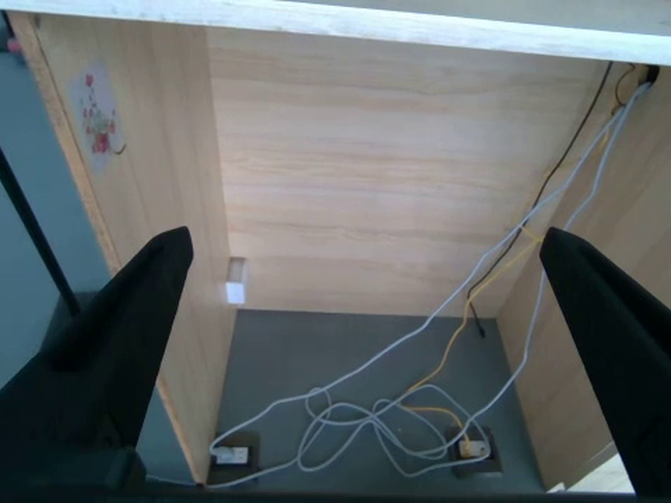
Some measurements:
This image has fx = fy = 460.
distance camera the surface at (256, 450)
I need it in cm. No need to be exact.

101 cm.

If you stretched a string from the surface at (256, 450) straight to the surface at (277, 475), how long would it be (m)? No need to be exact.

0.07 m.

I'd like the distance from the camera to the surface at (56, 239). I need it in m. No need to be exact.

1.21 m.

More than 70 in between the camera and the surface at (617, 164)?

No.

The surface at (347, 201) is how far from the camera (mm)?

987 mm.

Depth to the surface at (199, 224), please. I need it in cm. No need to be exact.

76 cm.

